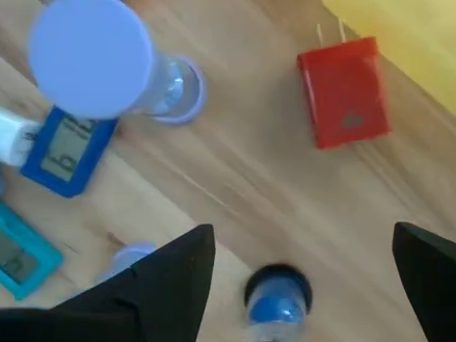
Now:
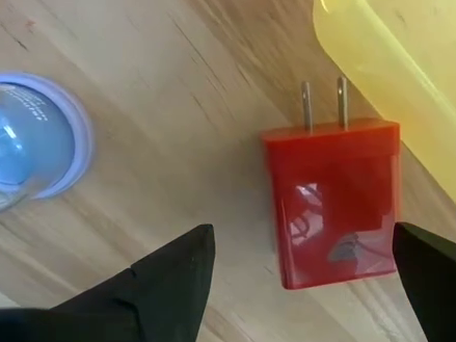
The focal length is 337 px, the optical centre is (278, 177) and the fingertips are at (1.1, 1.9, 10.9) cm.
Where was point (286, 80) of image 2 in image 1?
[306, 27]
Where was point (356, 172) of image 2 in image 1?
[352, 67]
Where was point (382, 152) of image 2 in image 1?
[367, 54]
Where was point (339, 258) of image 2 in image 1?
[349, 126]
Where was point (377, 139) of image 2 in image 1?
[362, 46]
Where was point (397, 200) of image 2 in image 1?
[381, 84]
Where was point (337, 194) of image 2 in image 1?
[342, 84]
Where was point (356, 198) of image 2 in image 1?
[354, 84]
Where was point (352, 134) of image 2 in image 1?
[346, 44]
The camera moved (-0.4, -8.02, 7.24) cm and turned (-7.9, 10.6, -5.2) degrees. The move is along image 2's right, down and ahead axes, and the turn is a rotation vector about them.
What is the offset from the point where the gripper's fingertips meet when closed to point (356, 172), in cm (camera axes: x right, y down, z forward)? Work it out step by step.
In image 1: (352, 67)
Lens distortion: small
Corrected for the turn = (352, 67) rotated by (7.9, -10.6, 5.2) degrees = (303, 21)
Disparity in y = 21 - 172 = -151 px
Pixels from centre = 21 - 177 = -156 px
Depth = (focal length × move down - pixels from centre × move ahead) / disparity = (337 × (-8.02) - (-156) × 7.24) / (-151) = (-2702.74 - (-1129.44)) / (-151) = -1573.3 / (-151) = 10.4 cm
Right of the camera = (x - centre x) × depth / focal length = (356 - 278) × 10.4 / 337 = 2.4 cm
Down from the camera = (y - centre y) × depth / focal length = (172 - 177) × 10.4 / 337 = -0.2 cm
Offset = (right, down, depth) - fingertips = (2.4, -0.2, 10.4) - (1.1, 1.9, 10.9) = (1.3, -2.1, -0.5) cm
Between the fingers? no
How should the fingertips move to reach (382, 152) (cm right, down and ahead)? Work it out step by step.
In image 1: (367, 54)
Lens distortion: small
Corrected for the turn = (367, 54) rotated by (7.9, -10.6, 5.2) degrees = (319, 10)
Disparity in y = 10 - 152 = -142 px
Pixels from centre = 10 - 177 = -167 px
Depth = (focal length × move down - pixels from centre × move ahead) / disparity = (337 × (-8.02) - (-167) × 7.24) / (-142) = (-2702.74 - (-1209.08)) / (-142) = -1493.66 / (-142) = 10.5 cm
Right of the camera = (x - centre x) × depth / focal length = (382 - 278) × 10.5 / 337 = 3.2 cm
Down from the camera = (y - centre y) × depth / focal length = (152 - 177) × 10.5 / 337 = -0.8 cm
Offset = (right, down, depth) - fingertips = (3.2, -0.8, 10.5) - (1.1, 1.9, 10.9) = (2.1, -2.7, -0.4) cm
Between the fingers? no
